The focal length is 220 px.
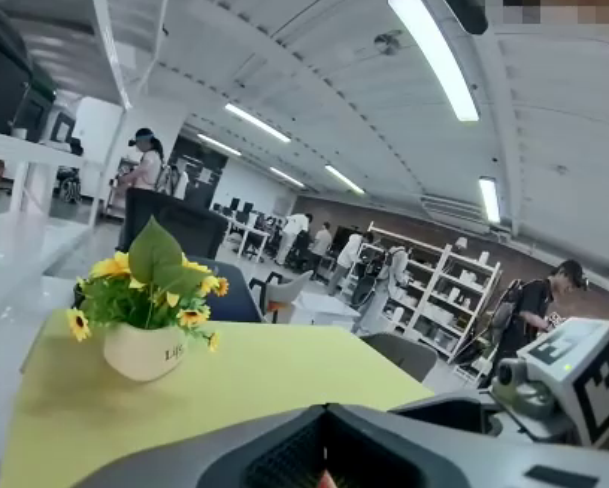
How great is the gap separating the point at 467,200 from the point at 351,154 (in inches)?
91.10

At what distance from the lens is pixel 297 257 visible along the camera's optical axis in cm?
485.8

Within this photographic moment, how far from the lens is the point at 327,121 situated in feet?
11.724

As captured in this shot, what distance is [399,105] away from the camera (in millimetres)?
2506

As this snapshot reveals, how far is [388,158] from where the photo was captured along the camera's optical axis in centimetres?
376.0

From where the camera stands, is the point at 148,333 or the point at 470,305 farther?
the point at 470,305

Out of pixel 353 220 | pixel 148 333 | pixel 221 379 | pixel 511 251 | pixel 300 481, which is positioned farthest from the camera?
pixel 353 220

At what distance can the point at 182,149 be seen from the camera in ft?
17.452

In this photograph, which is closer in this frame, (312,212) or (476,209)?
(476,209)

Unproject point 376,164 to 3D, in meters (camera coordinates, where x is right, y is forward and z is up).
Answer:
(1.338, 4.185, 1.531)

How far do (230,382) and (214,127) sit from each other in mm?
6224

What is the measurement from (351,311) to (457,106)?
2279mm

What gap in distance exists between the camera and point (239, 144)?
5.443 meters

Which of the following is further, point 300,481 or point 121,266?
point 121,266

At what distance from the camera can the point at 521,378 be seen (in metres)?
0.109

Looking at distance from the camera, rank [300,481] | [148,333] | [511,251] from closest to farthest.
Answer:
1. [300,481]
2. [148,333]
3. [511,251]

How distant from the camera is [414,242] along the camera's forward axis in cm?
429.4

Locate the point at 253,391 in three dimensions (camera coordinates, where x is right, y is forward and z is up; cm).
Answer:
(-8.5, 30.1, -22.8)

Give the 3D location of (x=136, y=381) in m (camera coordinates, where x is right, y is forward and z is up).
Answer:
(-0.231, 0.228, -0.171)

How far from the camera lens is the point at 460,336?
3176mm

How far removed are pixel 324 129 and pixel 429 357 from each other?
3.948 meters

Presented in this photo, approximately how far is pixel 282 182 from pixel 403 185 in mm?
2712

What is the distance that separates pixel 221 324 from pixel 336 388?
29.3cm
